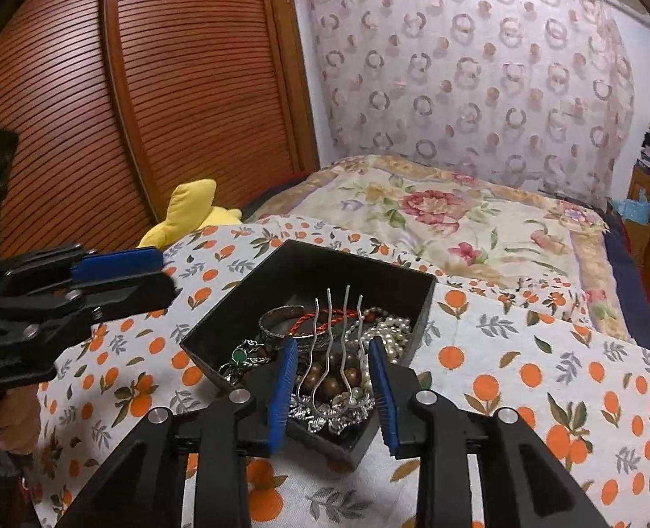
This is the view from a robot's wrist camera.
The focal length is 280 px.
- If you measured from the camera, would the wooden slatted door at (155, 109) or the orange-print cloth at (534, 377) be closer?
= orange-print cloth
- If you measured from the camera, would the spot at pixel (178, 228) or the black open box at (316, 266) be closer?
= black open box at (316, 266)
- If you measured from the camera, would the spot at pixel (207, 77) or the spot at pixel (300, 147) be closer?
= spot at pixel (207, 77)
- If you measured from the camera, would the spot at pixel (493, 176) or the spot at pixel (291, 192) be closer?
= spot at pixel (291, 192)
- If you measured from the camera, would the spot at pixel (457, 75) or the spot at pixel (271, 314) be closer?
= spot at pixel (271, 314)
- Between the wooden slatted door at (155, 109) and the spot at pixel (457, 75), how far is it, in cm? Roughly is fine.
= 170
